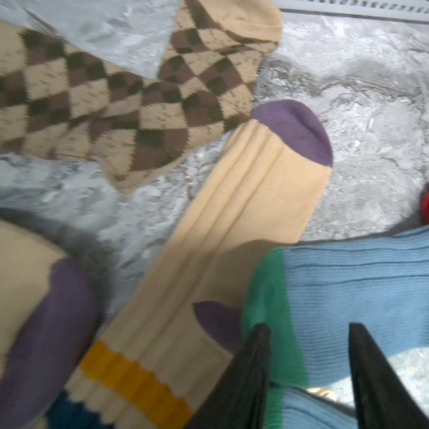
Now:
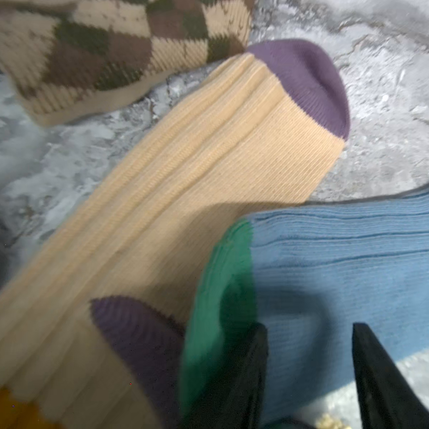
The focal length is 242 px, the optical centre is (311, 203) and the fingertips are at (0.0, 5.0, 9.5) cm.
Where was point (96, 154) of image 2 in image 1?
[150, 208]
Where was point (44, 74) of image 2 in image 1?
[131, 166]
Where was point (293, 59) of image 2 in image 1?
[285, 115]
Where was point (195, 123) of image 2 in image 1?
[227, 178]
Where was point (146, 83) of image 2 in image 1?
[184, 156]
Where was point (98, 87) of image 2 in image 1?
[157, 166]
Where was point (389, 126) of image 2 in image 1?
[360, 166]
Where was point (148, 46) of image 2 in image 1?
[186, 134]
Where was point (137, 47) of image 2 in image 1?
[180, 136]
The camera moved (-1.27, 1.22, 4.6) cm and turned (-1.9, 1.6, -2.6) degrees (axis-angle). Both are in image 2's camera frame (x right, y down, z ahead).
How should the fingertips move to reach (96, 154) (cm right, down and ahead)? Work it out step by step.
Same point in image 1: (150, 208)
Lens distortion: small
With the camera's turn undone = (150, 208) rotated by (1.9, -1.6, 2.6) degrees = (140, 192)
Disparity in x = 140 − 96 = 44 px
Pixels from centre = 140 − 311 = -171 px
Depth = (focal length × move right − pixels from centre × move ahead) ÷ disparity = (242 × (-1.27) − (-171) × 4.6) ÷ 44 = (-307.34 − (-786.6)) ÷ 44 = 479.26 ÷ 44 = 10.9 cm
Right of the camera = (x − centre x) × depth ÷ focal length = (96 − 311) × 10.9 ÷ 242 = -9.7 cm
Down from the camera = (y − centre y) × depth ÷ focal length = (154 − 203) × 10.9 ÷ 242 = -2.2 cm
From the fingertips = (right, down, depth) − fingertips = (-9.7, -2.2, 10.9) − (0.0, 5.0, 9.5) = (-9.7, -7.2, 1.4) cm
Between the fingers? no
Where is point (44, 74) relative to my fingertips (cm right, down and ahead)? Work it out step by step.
Same point in image 1: (131, 166)
Lens distortion: small
With the camera's turn undone = (131, 166) rotated by (1.9, -1.6, 2.6) degrees = (121, 148)
Disparity in x = 121 − 44 = 77 px
Pixels from centre = 121 − 311 = -190 px
Depth = (focal length × move right − pixels from centre × move ahead) ÷ disparity = (242 × (-1.27) − (-190) × 4.6) ÷ 77 = (-307.34 − (-874)) ÷ 77 = 566.66 ÷ 77 = 7.4 cm
Right of the camera ≈ -8.2 cm
Down from the camera ≈ -3.7 cm
From the fingertips = (right, down, depth) − fingertips = (-8.2, -3.7, 7.4) − (0.0, 5.0, 9.5) = (-8.2, -8.7, -2.1) cm
Between the fingers? no
